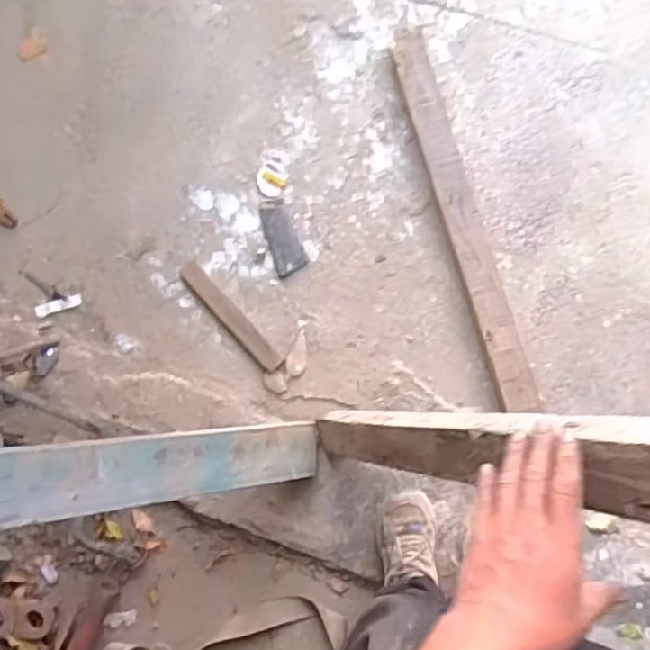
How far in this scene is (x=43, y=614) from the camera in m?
1.28

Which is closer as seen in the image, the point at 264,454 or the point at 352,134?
the point at 264,454

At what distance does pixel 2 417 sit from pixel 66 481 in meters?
0.51

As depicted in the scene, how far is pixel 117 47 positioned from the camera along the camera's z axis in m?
1.29

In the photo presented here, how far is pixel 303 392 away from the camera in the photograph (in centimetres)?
123.7

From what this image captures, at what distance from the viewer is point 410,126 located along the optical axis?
4.010 ft

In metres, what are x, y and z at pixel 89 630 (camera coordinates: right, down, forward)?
(-0.465, 0.603, 1.273)

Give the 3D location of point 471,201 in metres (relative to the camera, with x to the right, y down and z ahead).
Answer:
(0.265, -0.225, 1.189)

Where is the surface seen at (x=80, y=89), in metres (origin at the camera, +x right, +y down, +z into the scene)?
(-0.489, -0.471, 1.296)

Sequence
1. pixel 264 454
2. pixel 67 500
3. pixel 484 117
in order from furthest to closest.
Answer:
pixel 484 117 → pixel 264 454 → pixel 67 500

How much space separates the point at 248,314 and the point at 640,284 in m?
0.72

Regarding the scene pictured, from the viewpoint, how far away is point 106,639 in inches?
50.20

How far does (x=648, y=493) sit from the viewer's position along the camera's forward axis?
20.21 inches

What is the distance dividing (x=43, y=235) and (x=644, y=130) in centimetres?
116.7

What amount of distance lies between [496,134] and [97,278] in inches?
32.02

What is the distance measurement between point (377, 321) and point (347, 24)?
1.891 ft

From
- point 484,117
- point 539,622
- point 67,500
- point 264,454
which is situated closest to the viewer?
point 539,622

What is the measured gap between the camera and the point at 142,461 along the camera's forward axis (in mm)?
959

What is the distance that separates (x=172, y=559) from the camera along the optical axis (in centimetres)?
128.7

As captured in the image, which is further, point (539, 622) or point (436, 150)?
point (436, 150)

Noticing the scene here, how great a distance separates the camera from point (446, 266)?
1.23 m

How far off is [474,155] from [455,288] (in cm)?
25.3
